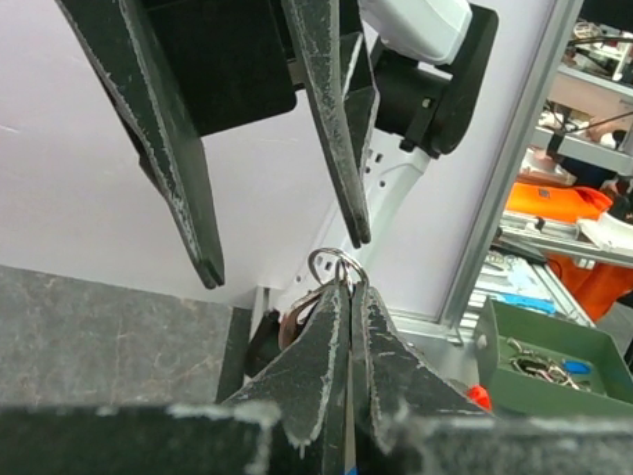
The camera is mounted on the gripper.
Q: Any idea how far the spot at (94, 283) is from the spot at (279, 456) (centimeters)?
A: 83.5 centimeters
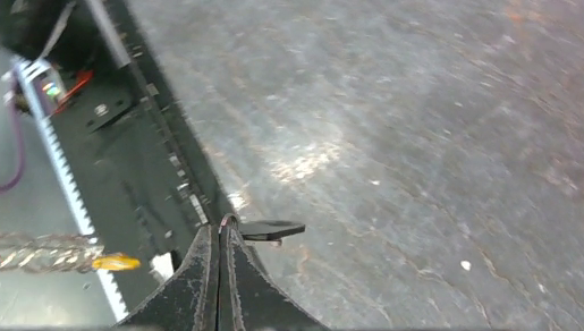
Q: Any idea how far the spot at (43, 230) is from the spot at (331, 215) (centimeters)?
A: 31.0 centimeters
